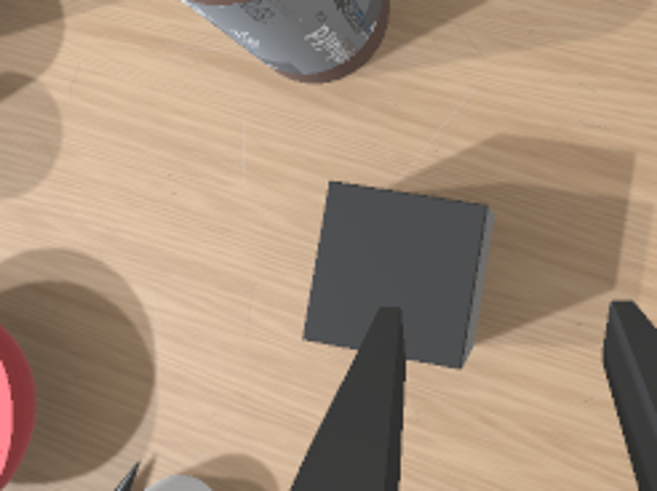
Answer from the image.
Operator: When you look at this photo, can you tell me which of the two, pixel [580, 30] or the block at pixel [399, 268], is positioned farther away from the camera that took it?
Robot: Pixel [580, 30].
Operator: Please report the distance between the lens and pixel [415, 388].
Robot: 259mm.
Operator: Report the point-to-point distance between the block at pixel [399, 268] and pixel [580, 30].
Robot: 133mm.
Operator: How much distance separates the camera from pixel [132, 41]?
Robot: 304mm.
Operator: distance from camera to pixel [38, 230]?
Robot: 317mm.
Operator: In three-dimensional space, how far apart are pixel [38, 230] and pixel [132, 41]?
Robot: 99mm.
